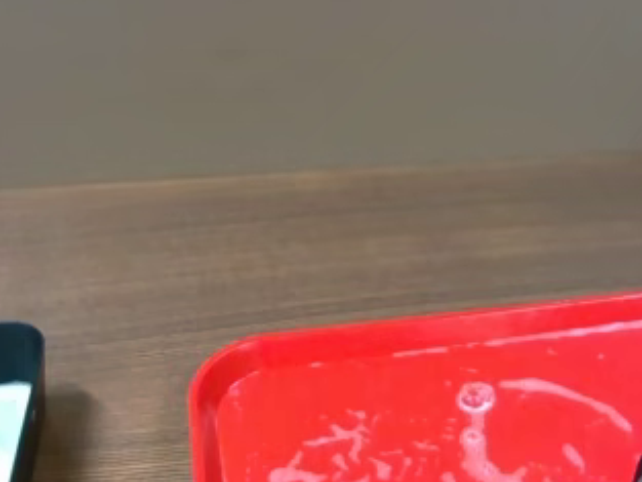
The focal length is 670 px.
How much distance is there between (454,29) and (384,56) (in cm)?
6.4

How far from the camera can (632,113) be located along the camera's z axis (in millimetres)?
655

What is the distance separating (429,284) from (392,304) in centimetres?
3.8

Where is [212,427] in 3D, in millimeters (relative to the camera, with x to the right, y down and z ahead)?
(-54, 93, 328)

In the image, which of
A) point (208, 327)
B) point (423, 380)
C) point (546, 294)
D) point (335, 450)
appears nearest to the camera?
point (335, 450)

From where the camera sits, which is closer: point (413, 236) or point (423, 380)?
point (423, 380)

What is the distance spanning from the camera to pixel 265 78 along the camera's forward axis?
0.58 meters

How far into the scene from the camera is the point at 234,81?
0.57 meters

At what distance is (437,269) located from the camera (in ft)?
1.55

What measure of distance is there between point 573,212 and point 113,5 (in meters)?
0.41

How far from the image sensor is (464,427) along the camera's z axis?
0.33 metres

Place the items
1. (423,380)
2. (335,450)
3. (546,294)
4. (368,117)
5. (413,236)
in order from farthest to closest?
(368,117)
(413,236)
(546,294)
(423,380)
(335,450)

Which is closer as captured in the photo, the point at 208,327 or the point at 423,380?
the point at 423,380

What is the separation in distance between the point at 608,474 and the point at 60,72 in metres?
0.49

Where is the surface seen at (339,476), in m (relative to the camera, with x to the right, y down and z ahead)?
(0.008, 0.109, 0.306)

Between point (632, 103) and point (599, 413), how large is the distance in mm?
408

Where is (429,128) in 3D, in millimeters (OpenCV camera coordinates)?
(101, -105, 627)

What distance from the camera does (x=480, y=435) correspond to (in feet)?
1.08

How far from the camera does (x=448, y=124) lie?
2.061 ft

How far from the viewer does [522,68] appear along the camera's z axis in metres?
0.61

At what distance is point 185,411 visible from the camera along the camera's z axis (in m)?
0.35

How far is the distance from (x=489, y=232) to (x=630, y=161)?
226 mm
